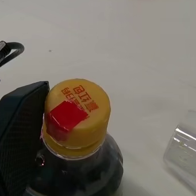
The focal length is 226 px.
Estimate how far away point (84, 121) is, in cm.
9.0
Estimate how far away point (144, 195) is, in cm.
21.9
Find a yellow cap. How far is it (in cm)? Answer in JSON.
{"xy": [77, 111], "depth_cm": 9.3}
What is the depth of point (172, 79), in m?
0.344
